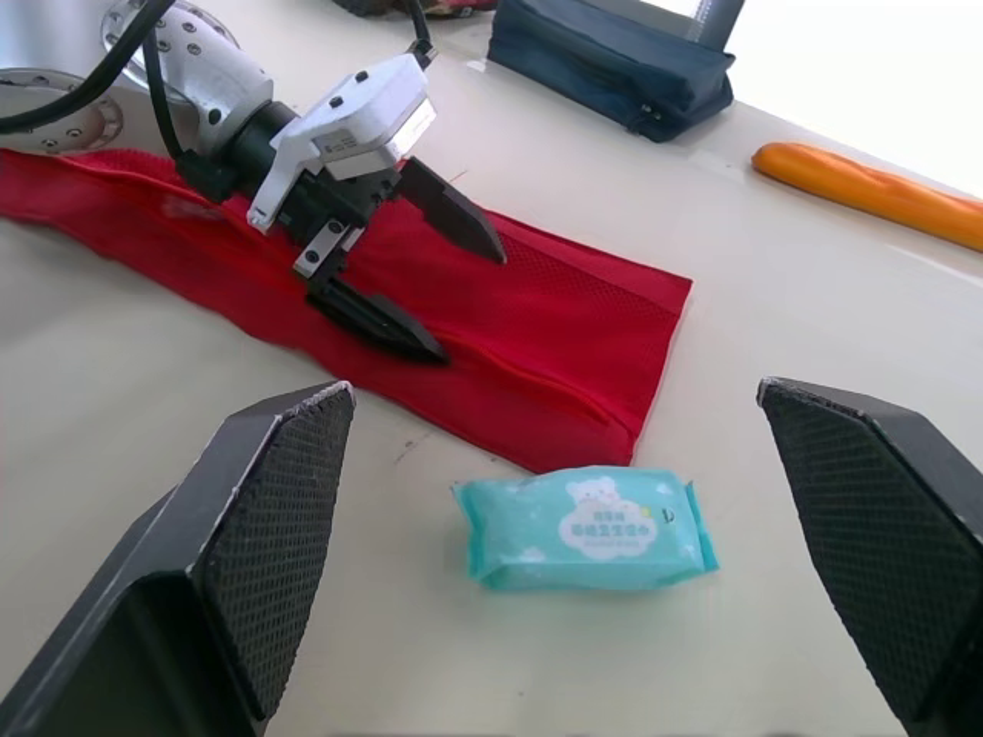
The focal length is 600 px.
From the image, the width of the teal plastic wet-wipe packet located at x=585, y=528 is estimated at 4.5 cm.
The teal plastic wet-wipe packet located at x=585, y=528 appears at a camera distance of 22.2 cm.
